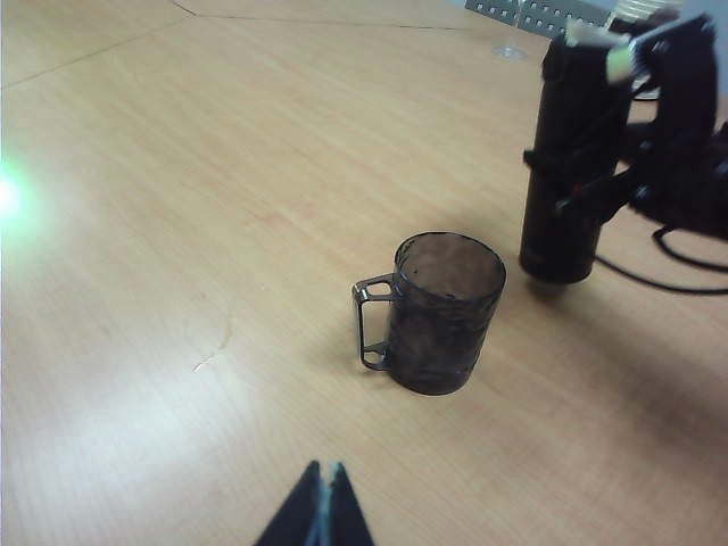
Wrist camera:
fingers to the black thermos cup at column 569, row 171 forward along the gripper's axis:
29.7 centimetres.
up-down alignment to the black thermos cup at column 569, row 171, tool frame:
Down: 3.6 centimetres.
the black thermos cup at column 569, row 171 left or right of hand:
Right.
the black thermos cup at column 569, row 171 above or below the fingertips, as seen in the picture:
Above.
